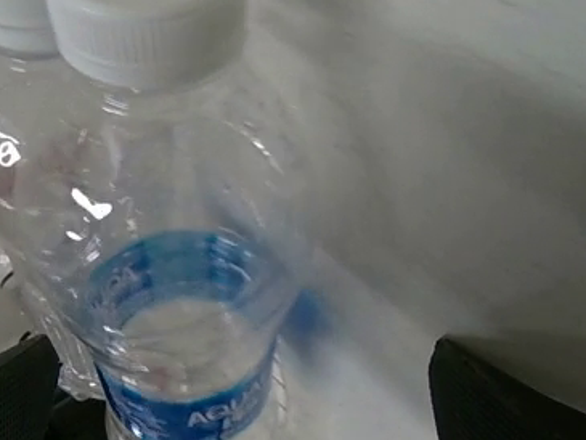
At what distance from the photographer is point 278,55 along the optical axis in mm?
140

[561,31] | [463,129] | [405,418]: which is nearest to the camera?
[561,31]

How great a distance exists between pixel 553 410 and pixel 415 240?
47 millimetres

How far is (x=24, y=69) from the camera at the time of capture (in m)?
0.163

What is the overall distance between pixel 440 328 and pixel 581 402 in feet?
0.110

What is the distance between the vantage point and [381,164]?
0.130 m

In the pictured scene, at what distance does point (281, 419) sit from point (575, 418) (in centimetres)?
18.6

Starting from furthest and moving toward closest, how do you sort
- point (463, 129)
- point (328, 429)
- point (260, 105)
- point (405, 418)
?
point (328, 429) > point (405, 418) > point (260, 105) > point (463, 129)

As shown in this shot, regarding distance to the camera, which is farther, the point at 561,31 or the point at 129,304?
the point at 129,304

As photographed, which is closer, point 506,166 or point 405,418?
point 506,166

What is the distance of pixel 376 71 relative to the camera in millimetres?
118

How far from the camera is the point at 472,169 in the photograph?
111 millimetres

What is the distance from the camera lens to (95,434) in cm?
57.2

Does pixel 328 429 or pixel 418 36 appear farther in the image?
pixel 328 429

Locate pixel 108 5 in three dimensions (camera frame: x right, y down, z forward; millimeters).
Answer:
(-27, -31, 94)

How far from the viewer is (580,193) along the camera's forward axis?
0.095m

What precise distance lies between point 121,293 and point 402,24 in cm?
9.1

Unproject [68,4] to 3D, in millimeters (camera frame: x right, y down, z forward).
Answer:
(-34, -32, 95)

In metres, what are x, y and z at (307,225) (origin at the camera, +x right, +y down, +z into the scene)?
(0.004, 0.002, 0.166)

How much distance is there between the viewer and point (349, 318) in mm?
172

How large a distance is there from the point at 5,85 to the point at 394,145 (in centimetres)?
10.8

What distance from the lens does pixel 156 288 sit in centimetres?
15.3

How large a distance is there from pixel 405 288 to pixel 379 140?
37 millimetres
